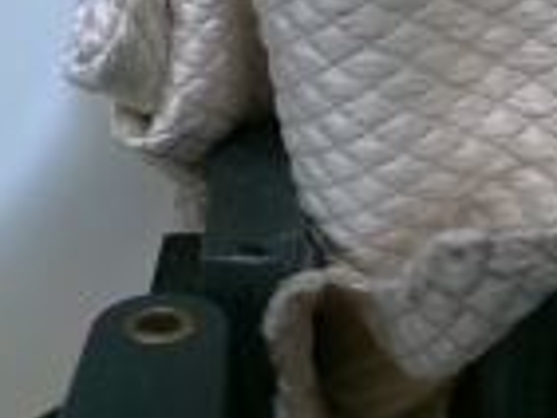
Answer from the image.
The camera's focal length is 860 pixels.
- From the camera, how far is pixel (211, 372)?
- 66 mm.
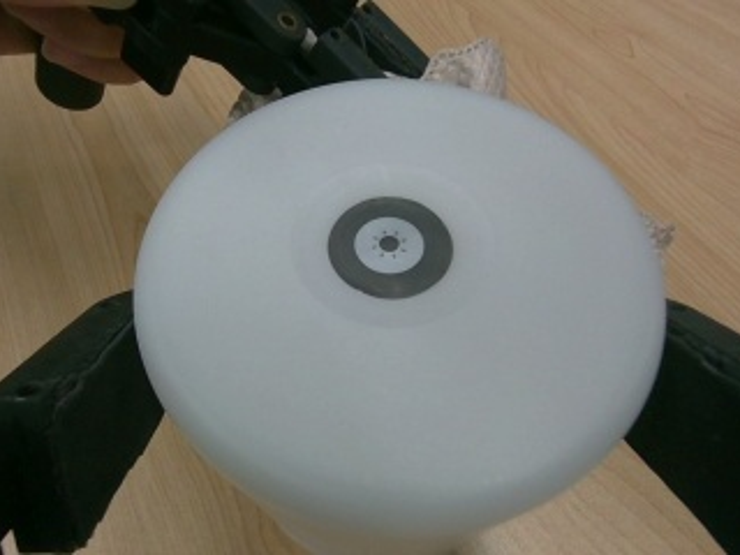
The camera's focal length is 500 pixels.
- From the camera, how far is the white plastic cup at (391, 348)?
- 60 mm.
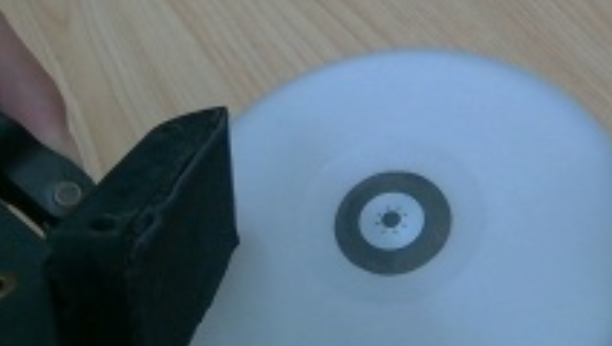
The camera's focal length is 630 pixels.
- From the camera, how far is the white frosted cylinder at (414, 341)?
- 90 mm.
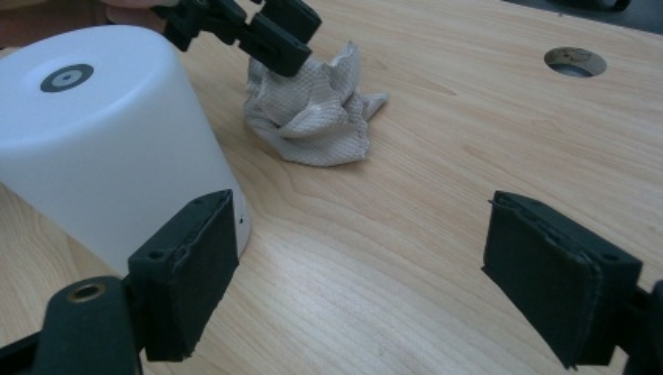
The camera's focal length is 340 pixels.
- From the camera, how far is pixel (208, 247)?
- 77 mm.
